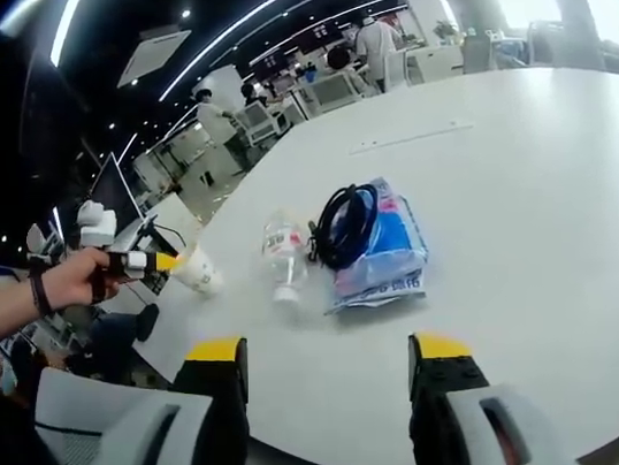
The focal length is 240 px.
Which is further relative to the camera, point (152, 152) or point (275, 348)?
point (152, 152)

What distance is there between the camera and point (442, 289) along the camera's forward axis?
205mm

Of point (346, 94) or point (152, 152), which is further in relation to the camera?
point (152, 152)

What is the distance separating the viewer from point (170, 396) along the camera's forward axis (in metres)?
0.055

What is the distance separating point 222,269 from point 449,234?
1.293 feet

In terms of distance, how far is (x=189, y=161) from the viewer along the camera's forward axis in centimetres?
483.4

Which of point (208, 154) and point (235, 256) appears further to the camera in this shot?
point (208, 154)

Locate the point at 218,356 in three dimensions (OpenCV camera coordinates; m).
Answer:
(-0.040, 0.052, 0.089)

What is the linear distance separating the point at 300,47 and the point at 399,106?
8.988ft

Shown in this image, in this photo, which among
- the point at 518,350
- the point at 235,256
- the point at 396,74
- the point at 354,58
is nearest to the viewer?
the point at 518,350

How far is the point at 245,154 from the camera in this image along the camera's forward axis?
3.552m

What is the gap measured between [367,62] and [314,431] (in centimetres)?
265.6

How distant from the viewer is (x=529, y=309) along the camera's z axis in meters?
0.136

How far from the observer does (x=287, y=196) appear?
0.546 m

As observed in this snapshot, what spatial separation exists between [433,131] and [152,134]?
6.045 metres

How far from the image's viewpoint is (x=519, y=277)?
0.529 feet

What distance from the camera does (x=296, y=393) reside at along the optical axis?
20.0 centimetres

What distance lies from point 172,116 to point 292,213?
576.2 cm

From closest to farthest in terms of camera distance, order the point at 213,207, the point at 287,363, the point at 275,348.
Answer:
1. the point at 287,363
2. the point at 275,348
3. the point at 213,207

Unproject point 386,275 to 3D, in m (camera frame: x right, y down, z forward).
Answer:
(0.073, 0.042, 0.224)

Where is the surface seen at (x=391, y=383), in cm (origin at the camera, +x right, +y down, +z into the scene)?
(6.6, 12.6, 16.6)

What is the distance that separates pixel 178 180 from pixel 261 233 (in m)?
5.357

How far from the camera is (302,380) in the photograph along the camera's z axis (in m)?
0.208
